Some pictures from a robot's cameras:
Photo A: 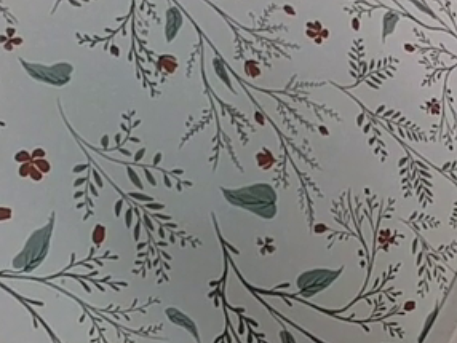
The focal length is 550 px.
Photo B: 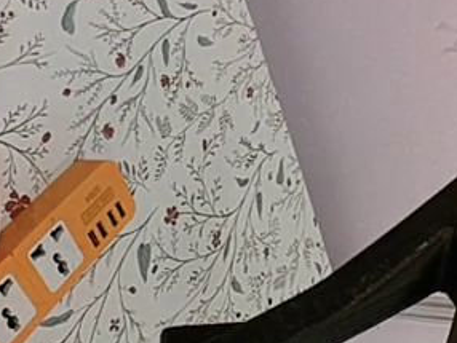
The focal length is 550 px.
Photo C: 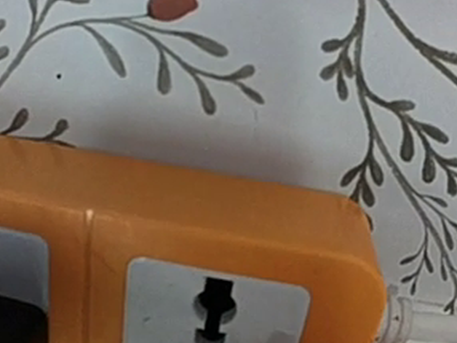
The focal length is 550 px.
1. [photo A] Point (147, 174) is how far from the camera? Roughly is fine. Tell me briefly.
Somewhere near 281 mm.
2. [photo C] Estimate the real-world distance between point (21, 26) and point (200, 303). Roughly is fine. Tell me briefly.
Looks like 75 mm.
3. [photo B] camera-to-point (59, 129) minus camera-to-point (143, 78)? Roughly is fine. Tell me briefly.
Roughly -72 mm.
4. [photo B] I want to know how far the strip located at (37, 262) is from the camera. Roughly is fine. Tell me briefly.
Roughly 311 mm.
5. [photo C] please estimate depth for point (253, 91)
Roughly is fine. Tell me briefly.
Close to 117 mm.
